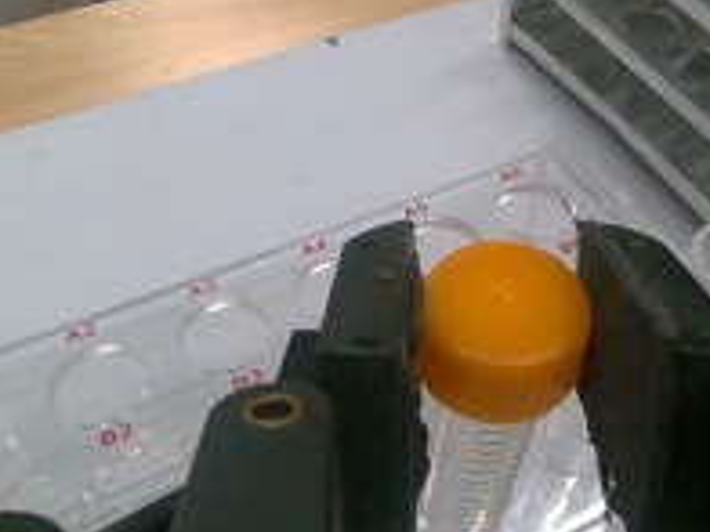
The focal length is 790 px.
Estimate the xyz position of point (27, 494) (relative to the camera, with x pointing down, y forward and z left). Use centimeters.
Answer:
(3.8, 13.2, 5.4)

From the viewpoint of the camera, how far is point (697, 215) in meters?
0.262

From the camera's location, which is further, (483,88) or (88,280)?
(483,88)

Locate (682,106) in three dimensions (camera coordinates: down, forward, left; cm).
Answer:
(-5.0, 23.9, -10.3)

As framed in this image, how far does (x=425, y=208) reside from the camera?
17.2cm

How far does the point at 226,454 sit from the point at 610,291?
4.3 centimetres

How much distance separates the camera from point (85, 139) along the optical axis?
292mm

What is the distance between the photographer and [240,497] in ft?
0.198

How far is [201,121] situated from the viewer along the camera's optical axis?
0.298m

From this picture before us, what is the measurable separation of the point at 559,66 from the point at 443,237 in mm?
154

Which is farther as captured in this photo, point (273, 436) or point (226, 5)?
point (226, 5)

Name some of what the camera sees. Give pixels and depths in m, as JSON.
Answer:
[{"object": "orange cap", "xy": [505, 331], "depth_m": 0.080}]

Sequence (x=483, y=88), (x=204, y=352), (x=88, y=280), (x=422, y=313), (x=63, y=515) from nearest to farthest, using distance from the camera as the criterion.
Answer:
(x=422, y=313)
(x=63, y=515)
(x=204, y=352)
(x=88, y=280)
(x=483, y=88)

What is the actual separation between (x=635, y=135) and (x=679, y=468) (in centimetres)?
21.8

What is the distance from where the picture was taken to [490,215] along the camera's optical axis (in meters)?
0.171

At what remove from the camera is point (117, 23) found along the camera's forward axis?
1.227ft

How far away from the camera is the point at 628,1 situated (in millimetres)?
258

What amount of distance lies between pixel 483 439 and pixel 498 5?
0.295 m
